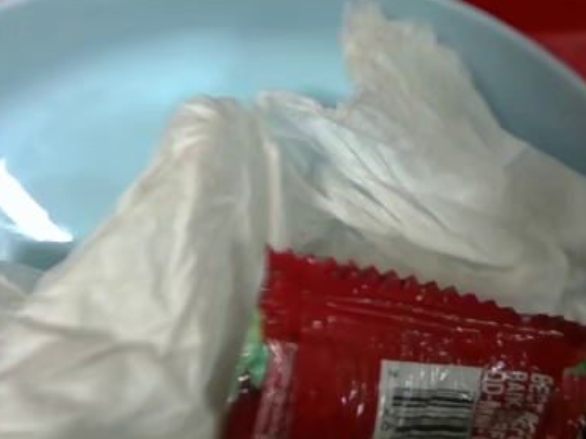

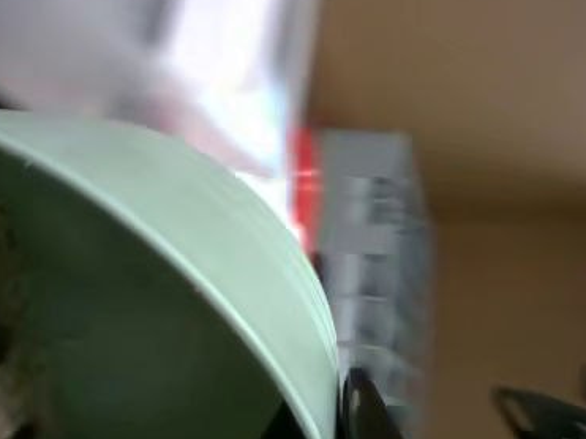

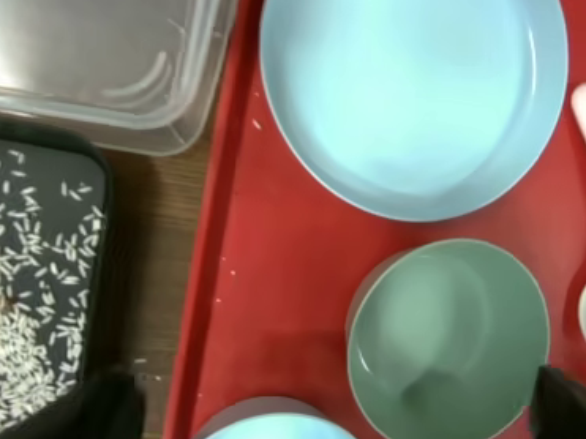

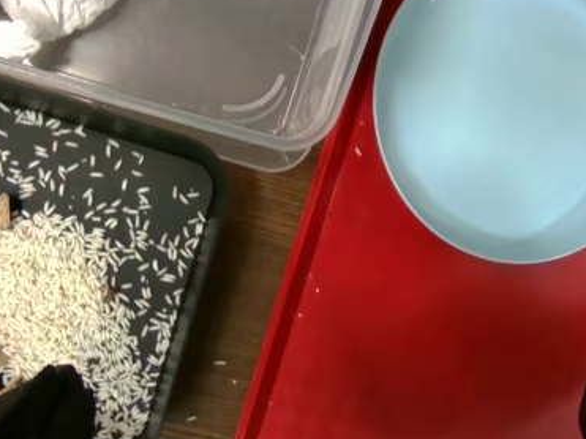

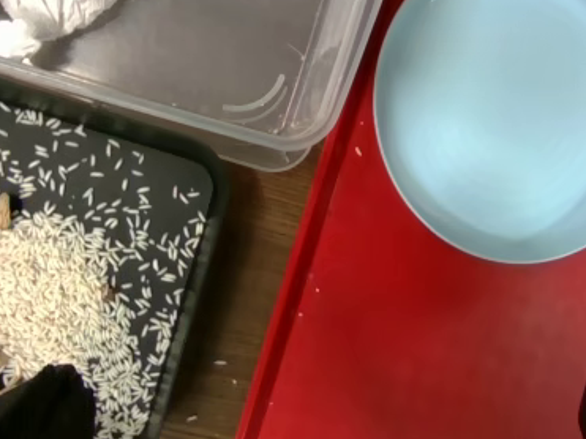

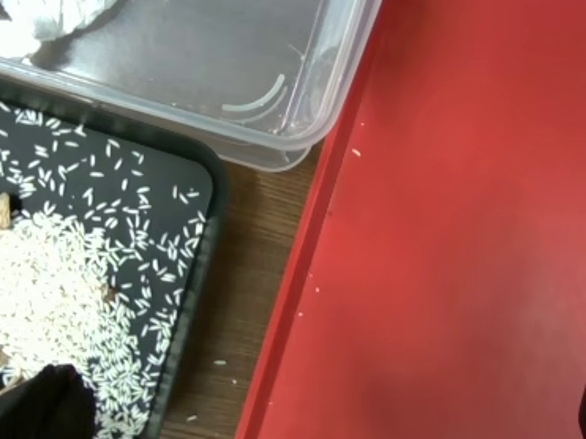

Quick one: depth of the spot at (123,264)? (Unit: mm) around 289 millimeters
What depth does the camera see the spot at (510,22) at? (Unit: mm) around 297 millimeters
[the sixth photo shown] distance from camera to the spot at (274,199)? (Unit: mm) around 296 millimeters
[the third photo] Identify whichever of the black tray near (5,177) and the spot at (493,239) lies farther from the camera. the spot at (493,239)
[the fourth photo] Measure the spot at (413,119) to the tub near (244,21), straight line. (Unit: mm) around 110 millimeters
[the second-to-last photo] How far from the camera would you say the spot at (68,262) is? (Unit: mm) around 285 millimeters
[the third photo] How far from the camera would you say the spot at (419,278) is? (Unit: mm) around 305 millimeters
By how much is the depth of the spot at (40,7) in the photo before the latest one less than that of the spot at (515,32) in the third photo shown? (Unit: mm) 45 millimeters
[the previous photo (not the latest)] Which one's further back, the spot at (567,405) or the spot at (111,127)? the spot at (567,405)
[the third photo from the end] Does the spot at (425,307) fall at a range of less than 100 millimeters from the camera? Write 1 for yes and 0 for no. 0
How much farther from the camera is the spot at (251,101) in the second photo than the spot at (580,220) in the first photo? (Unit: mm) 162 millimeters
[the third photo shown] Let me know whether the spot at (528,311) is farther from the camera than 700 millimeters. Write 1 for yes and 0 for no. 0
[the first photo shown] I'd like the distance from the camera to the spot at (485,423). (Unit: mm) around 70 millimeters
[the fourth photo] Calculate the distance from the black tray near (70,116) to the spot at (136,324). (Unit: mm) around 117 millimeters
